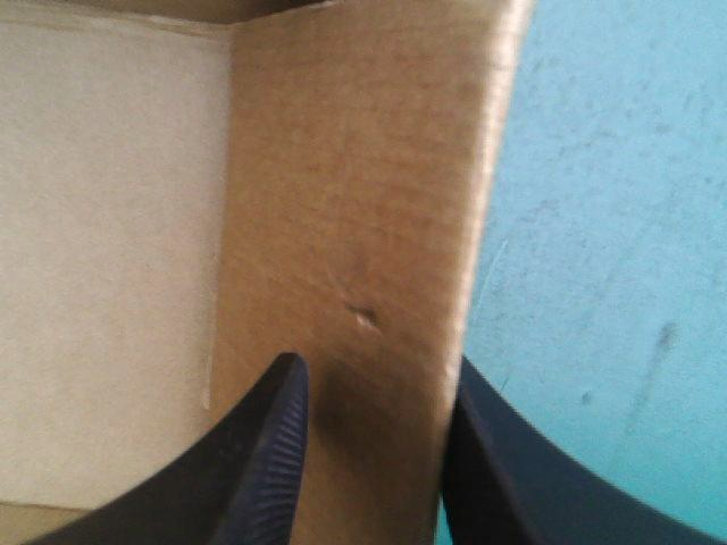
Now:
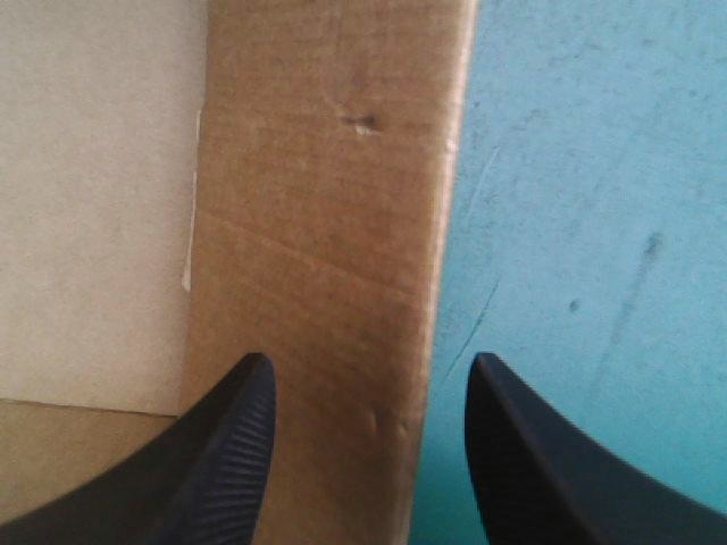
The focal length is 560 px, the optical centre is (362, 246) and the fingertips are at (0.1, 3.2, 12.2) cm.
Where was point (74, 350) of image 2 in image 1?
[82, 454]
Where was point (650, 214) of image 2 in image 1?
[663, 304]
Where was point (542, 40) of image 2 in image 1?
[552, 129]
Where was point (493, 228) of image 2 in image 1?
[503, 321]
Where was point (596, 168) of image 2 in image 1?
[608, 259]
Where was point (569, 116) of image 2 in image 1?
[580, 206]
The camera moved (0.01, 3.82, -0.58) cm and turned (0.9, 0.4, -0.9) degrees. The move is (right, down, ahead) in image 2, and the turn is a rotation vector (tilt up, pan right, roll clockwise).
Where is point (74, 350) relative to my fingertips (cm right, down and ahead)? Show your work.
Match in image 1: (82, 454)
Lens distortion: small
Corrected for the turn = (82, 454) rotated by (-0.9, -0.4, 0.9) degrees = (72, 460)
Shift in y = 460 − 350 = 110 px
Pixels from centre = 460 − 246 = 214 px
Depth = (focal length × move down − pixels from centre × move ahead) ÷ shift = (560 × 3.82 − 214 × (-0.58)) ÷ 110 = (2139.2 − (-124.12)) ÷ 110 = 2263.32 ÷ 110 = 20.6 cm
Right of the camera = (x − centre x) × depth ÷ focal length = (74 − 362) × 20.6 ÷ 560 = -10.6 cm
Down from the camera = (y − centre y) × depth ÷ focal length = (350 − 246) × 20.6 ÷ 560 = 3.8 cm
Offset = (right, down, depth) − fingertips = (-10.6, 3.8, 20.6) − (0.1, 3.2, 12.2) = (-10.7, 0.6, 8.4) cm
Between the fingers? no
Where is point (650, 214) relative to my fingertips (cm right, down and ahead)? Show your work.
Match in image 1: (663, 304)
Lens distortion: small
Corrected for the turn = (663, 304) rotated by (-0.9, -0.4, 0.9) degrees = (658, 317)
Shift in y = 317 − 214 = 103 px
Pixels from centre = 317 − 246 = 71 px
Depth = (focal length × move down − pixels from centre × move ahead) ÷ shift = (560 × 3.82 − 71 × (-0.58)) ÷ 103 = (2139.2 − (-41.18)) ÷ 103 = 2180.38 ÷ 103 = 21.2 cm
Right of the camera = (x − centre x) × depth ÷ focal length = (650 − 362) × 21.2 ÷ 560 = 10.9 cm
Down from the camera = (y − centre y) × depth ÷ focal length = (214 − 246) × 21.2 ÷ 560 = -1.2 cm
Offset = (right, down, depth) − fingertips = (10.9, -1.2, 21.2) − (0.1, 3.2, 12.2) = (10.8, -4.4, 9.0) cm
Between the fingers? no
